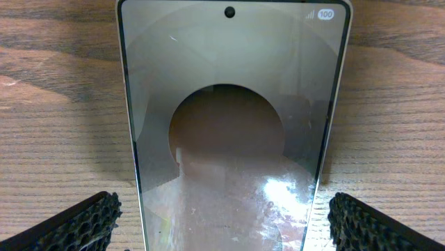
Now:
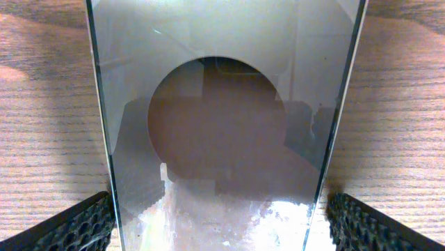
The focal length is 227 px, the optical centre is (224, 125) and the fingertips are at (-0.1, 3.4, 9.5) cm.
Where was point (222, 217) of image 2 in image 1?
[231, 216]
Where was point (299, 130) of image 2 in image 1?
[295, 143]
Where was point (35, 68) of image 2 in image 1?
[76, 93]
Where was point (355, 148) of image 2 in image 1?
[346, 156]
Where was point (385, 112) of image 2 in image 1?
[372, 125]
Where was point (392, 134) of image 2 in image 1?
[379, 144]
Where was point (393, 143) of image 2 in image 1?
[380, 152]
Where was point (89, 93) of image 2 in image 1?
[119, 112]
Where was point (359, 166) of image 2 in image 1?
[350, 171]
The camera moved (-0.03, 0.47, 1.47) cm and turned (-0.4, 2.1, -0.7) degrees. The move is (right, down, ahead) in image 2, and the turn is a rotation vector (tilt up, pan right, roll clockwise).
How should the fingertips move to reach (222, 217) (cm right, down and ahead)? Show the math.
Same point in image 1: (231, 216)
Lens distortion: small
Without the rotation = (231, 216) rotated by (0.4, -2.1, 0.7) degrees = (222, 214)
Parallax in y = 214 − 217 = -3 px, too small to triangulate
Depth by eye ≈ 9.1 cm
Right of the camera = (x − centre x) × depth ÷ focal length = (222 − 224) × 9.1 ÷ 227 = -0.1 cm
Down from the camera = (y − centre y) × depth ÷ focal length = (217 − 125) × 9.1 ÷ 227 = 3.7 cm
Offset = (right, down, depth) − fingertips = (-0.1, 3.7, 9.1) − (-0.1, 3.4, 9.5) = (0.0, 0.3, -0.4) cm
Is that point where the fingertips would close? yes
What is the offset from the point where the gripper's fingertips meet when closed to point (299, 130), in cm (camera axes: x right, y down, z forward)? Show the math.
Same point in image 1: (295, 143)
Lens distortion: small
Without the rotation = (295, 143) rotated by (0.4, -2.1, 0.7) degrees = (286, 142)
Parallax in x = 286 − 299 = -13 px
Pixels from centre = 286 − 224 = 62 px
Depth = (focal length × move right − pixels from centre × move ahead) ÷ parallax = (227 × (-0.03) − 62 × 1.47) ÷ (-13) = (-6.81 − 91.14) ÷ (-13) = -97.95 ÷ (-13) = 7.5 cm
Right of the camera = (x − centre x) × depth ÷ focal length = (299 − 224) × 7.5 ÷ 227 = 2.5 cm
Down from the camera = (y − centre y) × depth ÷ focal length = (130 − 125) × 7.5 ÷ 227 = 0.2 cm
Offset = (right, down, depth) − fingertips = (2.5, 0.2, 7.5) − (-0.1, 3.4, 9.5) = (2.6, -3.2, -2.0) cm
Is that point where the fingertips would close? no
